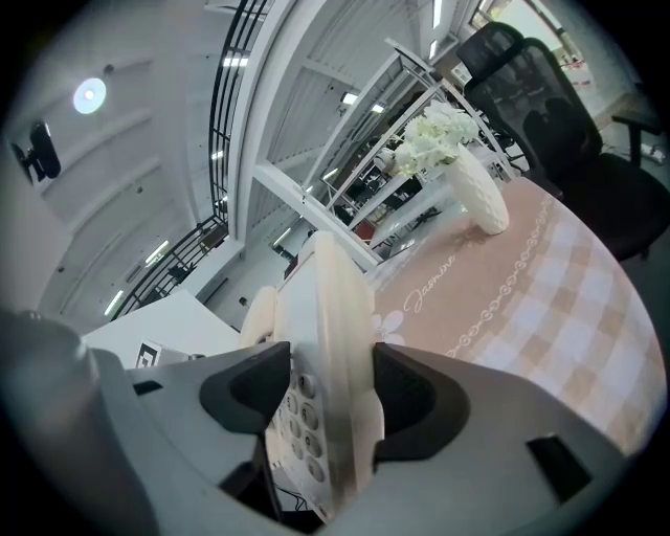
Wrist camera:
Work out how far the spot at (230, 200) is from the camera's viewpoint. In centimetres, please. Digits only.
252.5
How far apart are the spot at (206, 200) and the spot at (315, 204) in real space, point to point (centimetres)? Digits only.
689.7
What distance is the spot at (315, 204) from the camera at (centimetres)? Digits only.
208.9
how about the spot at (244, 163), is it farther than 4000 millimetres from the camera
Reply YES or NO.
NO
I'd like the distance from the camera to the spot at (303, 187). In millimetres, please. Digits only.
1966
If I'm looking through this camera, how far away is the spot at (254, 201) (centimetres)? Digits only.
270.1
